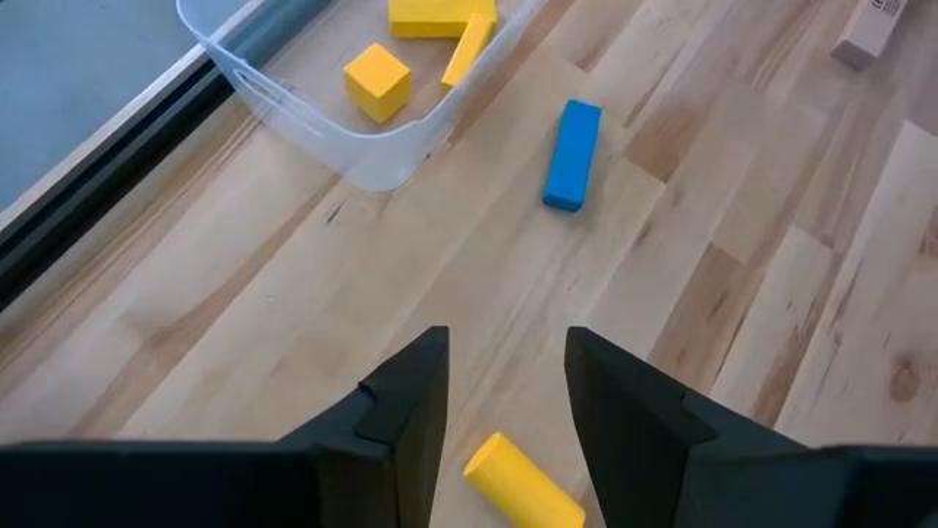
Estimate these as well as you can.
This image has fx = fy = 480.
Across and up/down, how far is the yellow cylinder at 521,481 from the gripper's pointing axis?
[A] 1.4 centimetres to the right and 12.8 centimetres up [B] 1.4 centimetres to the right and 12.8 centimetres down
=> B
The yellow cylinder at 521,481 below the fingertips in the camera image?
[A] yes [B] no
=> A
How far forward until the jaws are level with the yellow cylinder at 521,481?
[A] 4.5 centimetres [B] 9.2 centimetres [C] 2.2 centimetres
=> B
